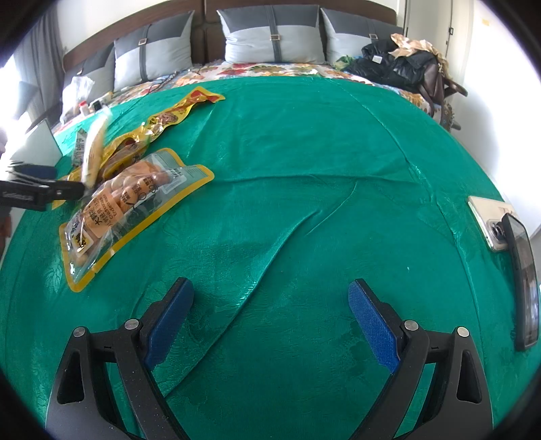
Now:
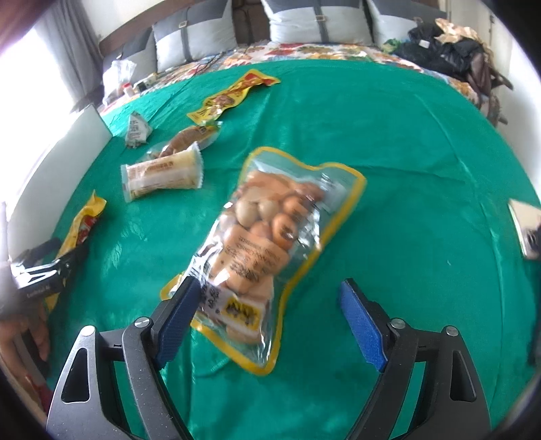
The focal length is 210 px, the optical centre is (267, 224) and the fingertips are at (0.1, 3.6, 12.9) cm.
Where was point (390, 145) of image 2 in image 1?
[334, 153]
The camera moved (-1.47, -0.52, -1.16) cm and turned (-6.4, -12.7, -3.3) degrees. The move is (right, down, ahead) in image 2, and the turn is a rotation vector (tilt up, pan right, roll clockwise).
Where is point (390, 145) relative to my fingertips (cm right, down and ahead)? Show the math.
Match in image 1: (334, 153)
Lens distortion: too large to triangulate
Depth ≈ 17.8 cm
Right of the camera ≈ 12.6 cm
Down from the camera ≈ -8.1 cm
From the fingertips = (right, down, depth) - fingertips = (12.6, -8.1, 17.8) - (0.1, 3.6, 12.9) = (12.5, -11.7, 4.9) cm
Would closing now pinch that exact spot? no
